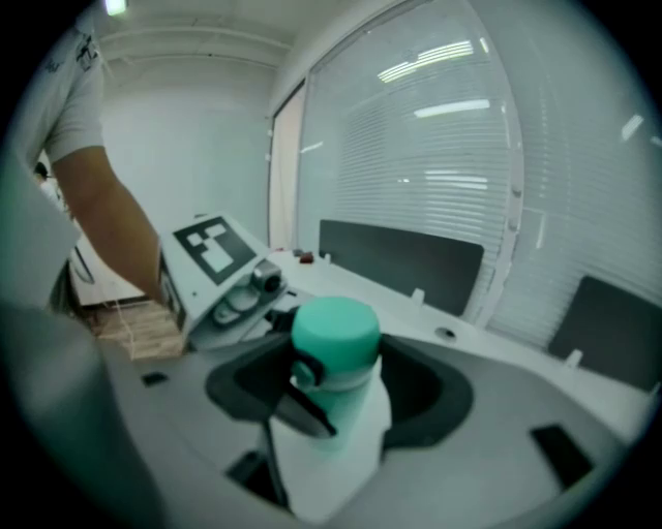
> Tell me how far into the scene pixel (266,236) sits, measured from the camera. Give it in cm. Round it. Answer in JSON.
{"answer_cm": 202}
> Tell me the distance from the viewpoint to pixel (395,372). Give it in cm. Round it. Answer in JSON.
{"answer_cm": 7}
> Say the depth of pixel (370,134). Give it in cm. Round it. Answer in JSON.
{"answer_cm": 59}
> Tell me by how much pixel (384,218) is farther from the camera than pixel (347,396). Give it in cm. Round it. Answer in JSON.
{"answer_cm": 53}
